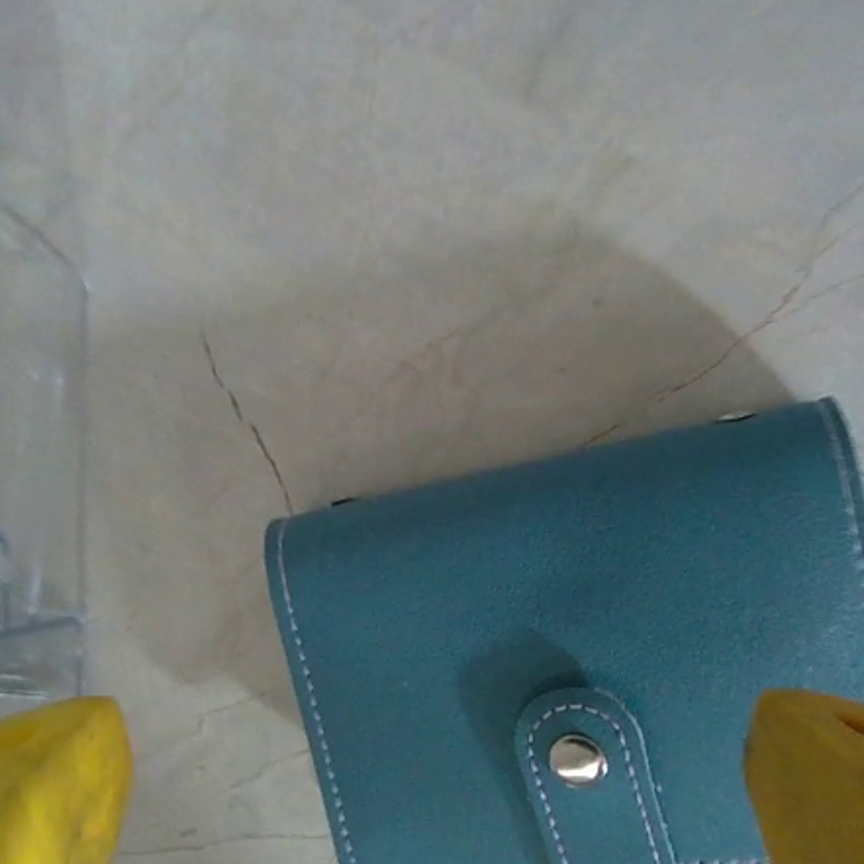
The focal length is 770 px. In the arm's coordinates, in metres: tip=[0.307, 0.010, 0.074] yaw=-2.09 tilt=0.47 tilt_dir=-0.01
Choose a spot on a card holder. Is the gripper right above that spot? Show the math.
Card holder: at (590, 584)
Spot straight below the gripper: (494, 633)
Offset right in the picture ≈ 0.016 m
Offset up in the picture ≈ 0.009 m
Picture right, in the arm's axes = (cos(yaw), sin(yaw)) = (cos(-2.09), sin(-2.09)) = (-0.496, -0.868)
Picture up, in the arm's axes = (-sin(yaw), cos(yaw)) = (0.868, -0.496)
Move = offset right × picture right + offset up × picture up = 0.016 × (-0.496, -0.868) + 0.009 × (0.868, -0.496) = (0.000, -0.018) m
New position = tip + move = (0.307, 0.010) + (0.000, -0.018) = (0.307, -0.008) m
Length of the move = √(0.000² + (-0.018)²) = 0.018 m
Lined up (within 0.02 m)? 0.018 < 0.02, so yes
